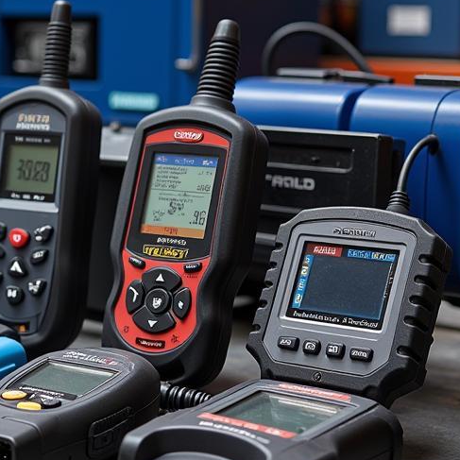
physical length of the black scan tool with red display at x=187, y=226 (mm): 232
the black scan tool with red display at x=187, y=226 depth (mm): 1164
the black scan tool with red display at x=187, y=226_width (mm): 89
